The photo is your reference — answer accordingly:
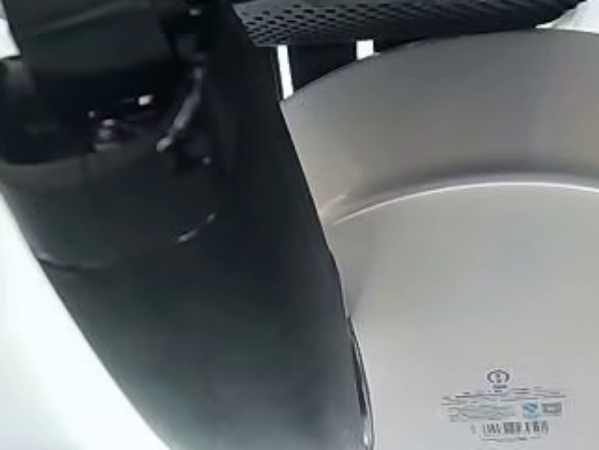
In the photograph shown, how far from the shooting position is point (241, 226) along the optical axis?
0.212 ft

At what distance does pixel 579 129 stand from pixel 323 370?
9.0 centimetres

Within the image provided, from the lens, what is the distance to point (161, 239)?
0.203ft

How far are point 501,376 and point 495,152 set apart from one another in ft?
0.247

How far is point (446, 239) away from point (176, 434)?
0.274ft

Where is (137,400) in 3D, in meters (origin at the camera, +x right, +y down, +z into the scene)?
(-0.023, 0.024, 0.082)

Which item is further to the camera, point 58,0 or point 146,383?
point 146,383

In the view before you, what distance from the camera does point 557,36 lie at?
13.7 centimetres

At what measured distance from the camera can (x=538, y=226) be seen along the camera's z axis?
13.4 cm

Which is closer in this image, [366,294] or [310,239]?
[310,239]

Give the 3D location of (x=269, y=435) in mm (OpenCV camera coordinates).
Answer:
(-4, 31, 85)

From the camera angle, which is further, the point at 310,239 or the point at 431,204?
the point at 431,204

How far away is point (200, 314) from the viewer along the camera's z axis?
0.227ft

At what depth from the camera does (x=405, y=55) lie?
0.146m

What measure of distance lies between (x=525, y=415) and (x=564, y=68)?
10.8cm

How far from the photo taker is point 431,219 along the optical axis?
138 mm

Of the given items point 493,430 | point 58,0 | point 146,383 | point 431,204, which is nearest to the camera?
point 58,0

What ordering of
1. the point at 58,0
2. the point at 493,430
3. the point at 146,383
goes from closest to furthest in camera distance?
the point at 58,0
the point at 146,383
the point at 493,430

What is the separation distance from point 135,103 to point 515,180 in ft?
0.315

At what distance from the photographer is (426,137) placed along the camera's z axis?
0.138 m

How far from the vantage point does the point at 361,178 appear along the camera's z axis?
14.1 centimetres

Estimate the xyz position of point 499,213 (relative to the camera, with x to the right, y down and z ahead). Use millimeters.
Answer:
(48, -3, 134)
